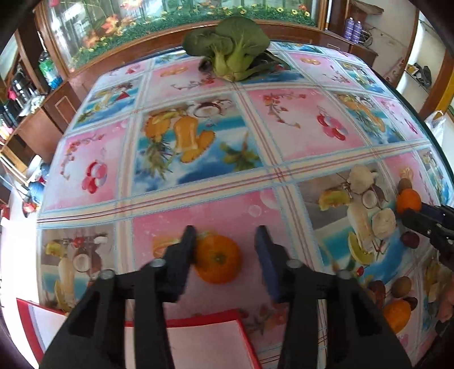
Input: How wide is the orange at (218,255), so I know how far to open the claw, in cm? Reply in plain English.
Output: Around 2.8cm, I'd say.
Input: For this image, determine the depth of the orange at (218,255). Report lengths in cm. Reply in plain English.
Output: I'd estimate 9.8cm.
